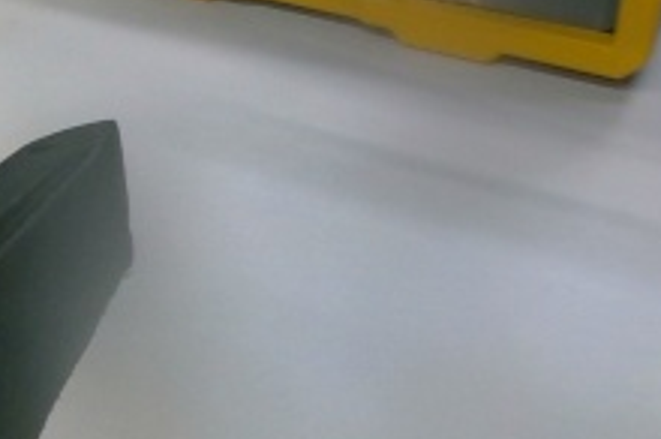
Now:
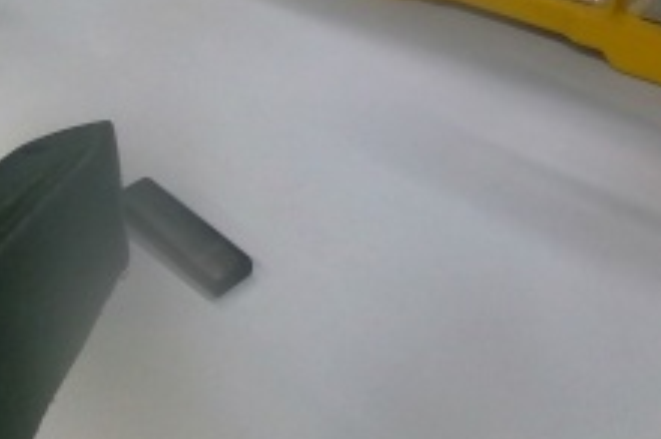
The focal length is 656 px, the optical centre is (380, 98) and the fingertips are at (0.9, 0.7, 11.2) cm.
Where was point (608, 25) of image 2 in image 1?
[393, 5]
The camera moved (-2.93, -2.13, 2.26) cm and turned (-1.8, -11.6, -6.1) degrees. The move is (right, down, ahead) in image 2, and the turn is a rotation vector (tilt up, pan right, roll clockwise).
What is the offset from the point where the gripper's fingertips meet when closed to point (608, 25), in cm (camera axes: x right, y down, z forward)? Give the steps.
Same point in image 1: (393, 5)
Lens distortion: small
With the camera's turn undone = (393, 5) rotated by (1.8, 11.6, 6.1) degrees = (540, -10)
Parallax in x = 540 - 608 = -68 px
Pixels from centre = 540 - 380 = 160 px
Depth = (focal length · move right - pixels from centre · move ahead) / parallax = (656 · (-2.93) - 160 · 2.26) / (-68) = (-1922.08 - 361.6) / (-68) = -2283.68 / (-68) = 33.6 cm
Right of the camera = (x - centre x) · depth / focal length = (608 - 380) · 33.6 / 656 = 11.7 cm
Down from the camera = (y - centre y) · depth / focal length = (25 - 98) · 33.6 / 656 = -3.7 cm
Offset = (right, down, depth) - fingertips = (11.7, -3.7, 33.6) - (0.9, 0.7, 11.2) = (10.8, -4.4, 22.4) cm
Between the fingers? no
